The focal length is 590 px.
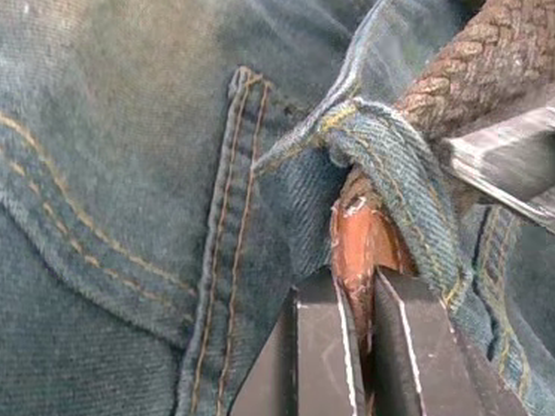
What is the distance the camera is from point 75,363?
102 mm

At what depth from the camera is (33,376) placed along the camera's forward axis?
0.096 metres

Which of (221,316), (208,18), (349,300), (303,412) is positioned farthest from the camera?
(208,18)

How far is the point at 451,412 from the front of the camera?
63 mm

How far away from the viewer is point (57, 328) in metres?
0.101

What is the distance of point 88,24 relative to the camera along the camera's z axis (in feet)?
0.437

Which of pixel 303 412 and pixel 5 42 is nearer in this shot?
pixel 303 412

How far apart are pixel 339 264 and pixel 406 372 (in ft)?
0.098

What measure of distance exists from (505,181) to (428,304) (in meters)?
0.040

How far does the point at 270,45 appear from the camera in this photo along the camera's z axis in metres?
0.187

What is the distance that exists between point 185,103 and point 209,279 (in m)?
0.048

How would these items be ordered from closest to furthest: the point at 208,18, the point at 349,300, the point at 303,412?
the point at 303,412 < the point at 349,300 < the point at 208,18

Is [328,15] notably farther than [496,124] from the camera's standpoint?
Yes

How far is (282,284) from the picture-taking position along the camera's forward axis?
138 mm

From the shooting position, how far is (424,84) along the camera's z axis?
118 millimetres

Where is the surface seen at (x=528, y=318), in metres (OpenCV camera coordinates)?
(0.090, 0.039, 0.204)

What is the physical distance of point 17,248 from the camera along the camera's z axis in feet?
0.327

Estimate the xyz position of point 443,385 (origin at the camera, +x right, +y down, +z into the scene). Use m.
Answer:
(0.019, 0.020, 0.066)

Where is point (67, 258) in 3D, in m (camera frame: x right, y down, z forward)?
(-0.038, 0.009, 0.107)

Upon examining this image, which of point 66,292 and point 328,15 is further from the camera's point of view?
point 328,15

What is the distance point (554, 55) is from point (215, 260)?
0.285ft

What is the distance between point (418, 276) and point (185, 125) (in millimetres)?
75
